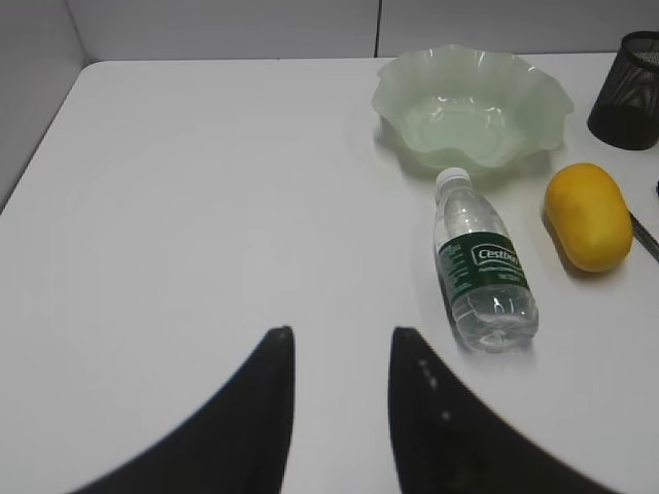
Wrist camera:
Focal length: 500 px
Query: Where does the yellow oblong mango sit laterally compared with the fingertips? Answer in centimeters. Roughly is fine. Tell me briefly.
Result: 21 centimetres right.
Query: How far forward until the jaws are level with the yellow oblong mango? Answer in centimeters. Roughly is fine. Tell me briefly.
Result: 30 centimetres more.
